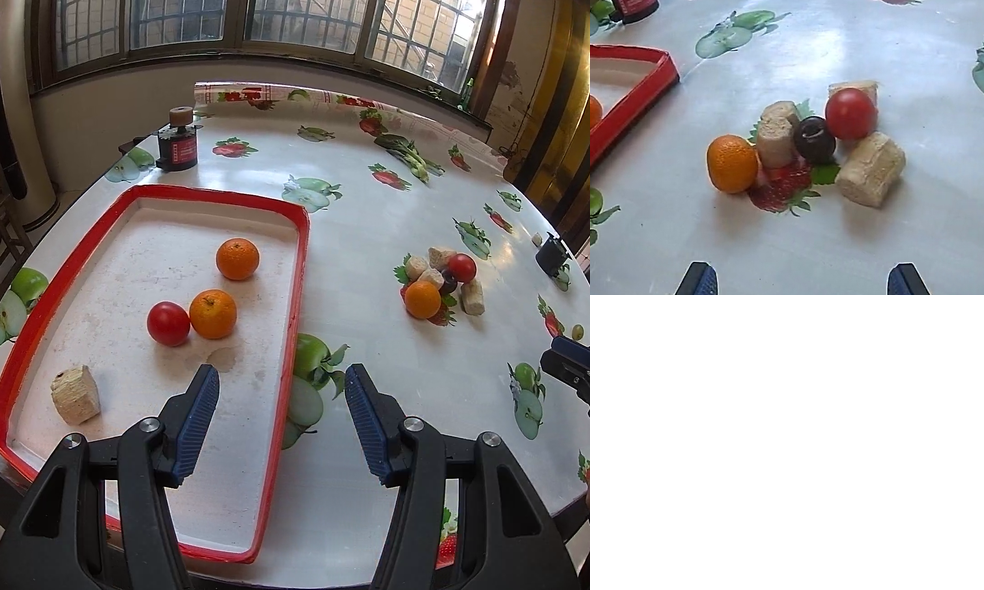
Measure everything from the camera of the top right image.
Question: Which of the red-rimmed white tray at x=633, y=111 or the red tomato at x=852, y=112 is the shorter distance from the camera?
Answer: That would be the red tomato.

Question: Depth to the dark plum at x=814, y=140, please.
Answer: The camera is 0.235 metres from the dark plum at x=814, y=140.

Question: To pick up the red tomato at x=852, y=112, how wide is it across?
Answer: Close to 0.029 metres.

